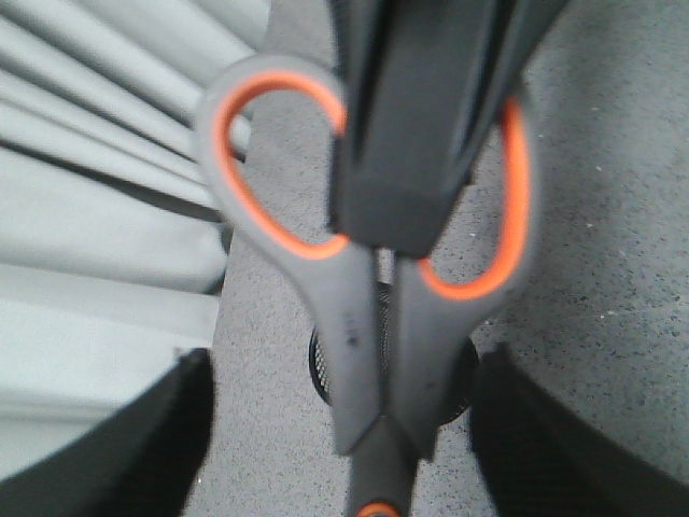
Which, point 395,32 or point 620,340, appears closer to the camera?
point 395,32

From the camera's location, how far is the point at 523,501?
87 mm

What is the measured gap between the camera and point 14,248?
0.485 metres

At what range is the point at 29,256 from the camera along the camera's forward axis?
1.621 ft

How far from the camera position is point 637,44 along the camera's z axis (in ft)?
1.364

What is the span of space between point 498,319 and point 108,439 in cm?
35.8

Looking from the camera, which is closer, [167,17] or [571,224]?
[571,224]

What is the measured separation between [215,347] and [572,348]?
14.76 inches

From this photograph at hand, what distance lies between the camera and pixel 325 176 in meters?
0.587

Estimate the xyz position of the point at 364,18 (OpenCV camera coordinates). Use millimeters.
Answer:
(4, -42, 102)

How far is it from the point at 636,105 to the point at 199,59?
49.9 cm

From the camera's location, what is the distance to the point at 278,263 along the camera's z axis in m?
0.103

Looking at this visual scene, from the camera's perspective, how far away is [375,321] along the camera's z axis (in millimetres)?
104

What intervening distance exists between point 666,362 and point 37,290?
18.73 inches

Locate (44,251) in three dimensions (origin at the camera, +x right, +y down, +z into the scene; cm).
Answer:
(-28.4, 1.3, 50.6)

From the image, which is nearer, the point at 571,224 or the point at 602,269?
the point at 602,269

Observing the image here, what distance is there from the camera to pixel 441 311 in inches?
4.06
